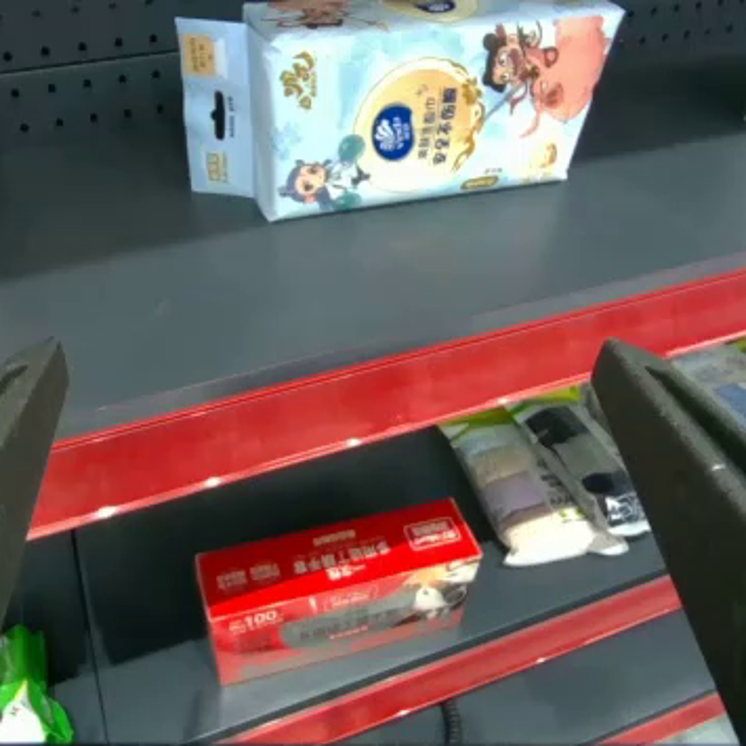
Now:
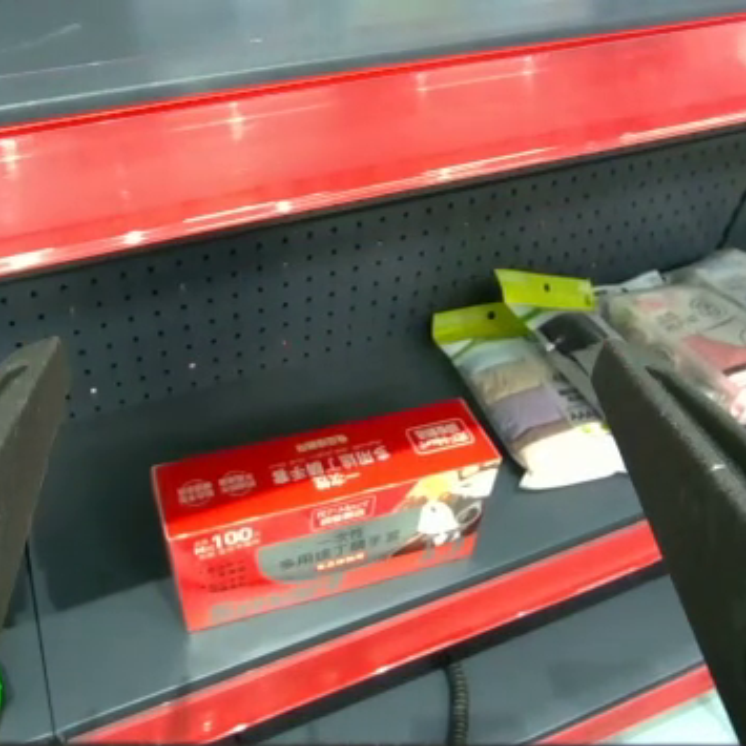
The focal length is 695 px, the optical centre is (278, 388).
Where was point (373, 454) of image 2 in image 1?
[376, 549]
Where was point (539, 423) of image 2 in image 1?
[522, 506]
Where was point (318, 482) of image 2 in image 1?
[331, 572]
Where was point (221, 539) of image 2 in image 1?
[252, 619]
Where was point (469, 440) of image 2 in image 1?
[456, 537]
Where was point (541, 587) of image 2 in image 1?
[518, 651]
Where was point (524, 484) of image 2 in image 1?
[508, 561]
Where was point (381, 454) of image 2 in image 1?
[383, 549]
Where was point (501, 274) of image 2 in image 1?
hidden
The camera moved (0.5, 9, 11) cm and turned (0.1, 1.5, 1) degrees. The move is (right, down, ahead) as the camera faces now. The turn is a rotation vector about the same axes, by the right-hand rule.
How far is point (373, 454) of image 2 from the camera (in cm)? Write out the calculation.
In image 1: (376, 549)
Lens distortion: small
Corrected for the turn = (376, 549) rotated by (-0.1, -1.5, -1) degrees = (360, 548)
Shift in y = 548 − 454 = 94 px
Pixels from centre = 548 − 388 = 160 px
Depth = (focal length × move down − pixels from centre × move ahead) ÷ shift = (695 × 9 − 160 × 11) ÷ 94 = (6255 − 1760) ÷ 94 = 4495 ÷ 94 = 47.8 cm
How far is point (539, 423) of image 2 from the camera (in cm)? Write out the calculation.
In image 1: (522, 506)
Lens distortion: small
Corrected for the turn = (522, 506) rotated by (-0.1, -1.5, -1) degrees = (504, 502)
Shift in y = 502 − 423 = 79 px
Pixels from centre = 502 − 388 = 114 px
Depth = (focal length × move down − pixels from centre × move ahead) ÷ shift = (695 × 9 − 114 × 11) ÷ 79 = (6255 − 1254) ÷ 79 = 5001 ÷ 79 = 63.3 cm
